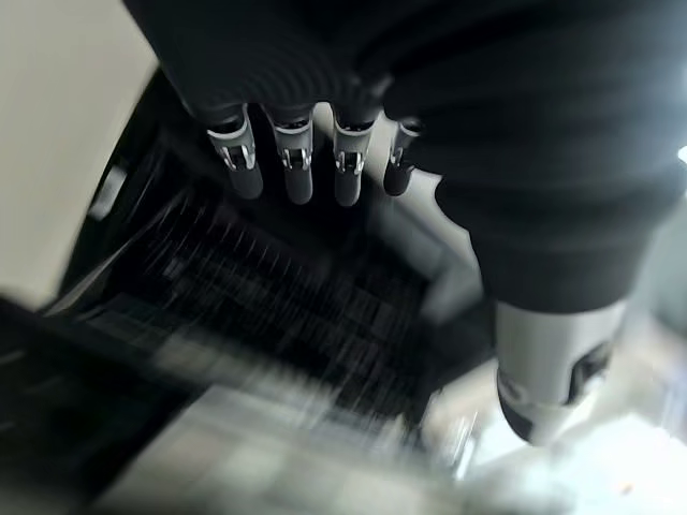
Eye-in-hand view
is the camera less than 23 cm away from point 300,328 No
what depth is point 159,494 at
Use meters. About 0.201 m
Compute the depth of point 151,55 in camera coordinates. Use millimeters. About 279 mm
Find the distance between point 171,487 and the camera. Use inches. About 8.0 in
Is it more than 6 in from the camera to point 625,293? No
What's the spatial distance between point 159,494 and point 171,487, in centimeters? About 0.7 cm
